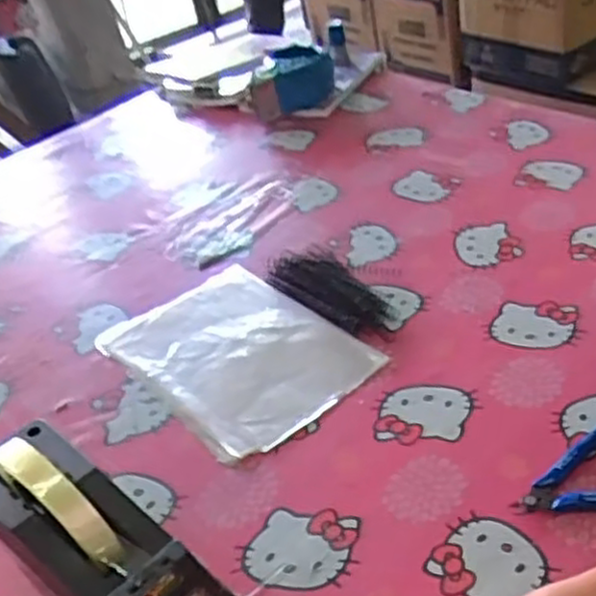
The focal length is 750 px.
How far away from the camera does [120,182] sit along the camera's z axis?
1130 mm

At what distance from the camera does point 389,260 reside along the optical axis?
2.723ft

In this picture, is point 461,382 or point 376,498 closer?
point 376,498

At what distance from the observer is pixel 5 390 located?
782mm

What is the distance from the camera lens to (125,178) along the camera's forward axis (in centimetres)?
113.7

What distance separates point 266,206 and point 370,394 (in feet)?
1.263

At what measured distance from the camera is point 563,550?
491 millimetres

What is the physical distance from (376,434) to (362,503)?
7.3cm

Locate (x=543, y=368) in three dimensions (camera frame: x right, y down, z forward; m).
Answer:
(0.221, 0.063, 0.648)

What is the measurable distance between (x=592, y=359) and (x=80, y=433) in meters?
0.464

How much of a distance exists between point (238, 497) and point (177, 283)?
0.342m

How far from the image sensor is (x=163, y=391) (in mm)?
733

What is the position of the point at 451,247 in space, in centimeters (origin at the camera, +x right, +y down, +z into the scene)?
(17.3, -5.4, 84.2)

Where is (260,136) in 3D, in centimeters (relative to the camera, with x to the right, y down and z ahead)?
(-4.3, -22.0, 116.0)

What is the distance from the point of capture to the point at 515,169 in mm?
946

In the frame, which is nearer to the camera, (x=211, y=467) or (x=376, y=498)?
(x=376, y=498)

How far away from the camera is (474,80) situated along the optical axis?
212.1 cm

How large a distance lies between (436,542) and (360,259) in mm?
399

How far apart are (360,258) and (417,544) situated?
1.302 ft

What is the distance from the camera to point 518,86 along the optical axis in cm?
200.8
